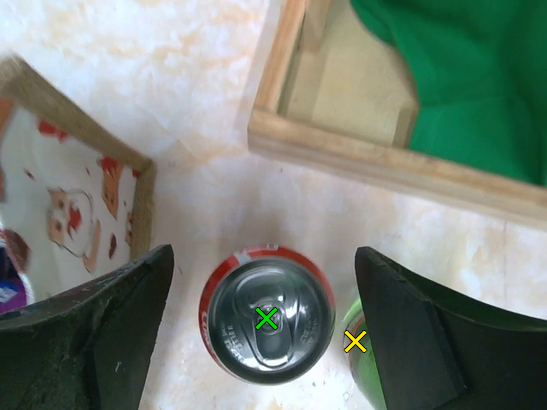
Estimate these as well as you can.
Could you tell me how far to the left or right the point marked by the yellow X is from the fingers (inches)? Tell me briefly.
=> Approximately 2.2 inches to the right.
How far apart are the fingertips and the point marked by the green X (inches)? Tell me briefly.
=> Roughly 1.1 inches.
